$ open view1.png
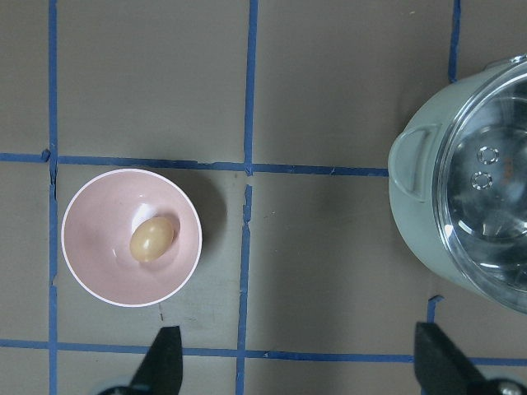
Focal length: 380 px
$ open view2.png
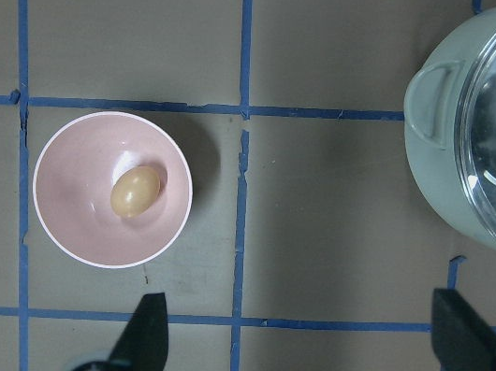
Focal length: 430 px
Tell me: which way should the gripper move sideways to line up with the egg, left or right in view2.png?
left
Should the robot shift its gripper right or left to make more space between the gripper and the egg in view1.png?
right
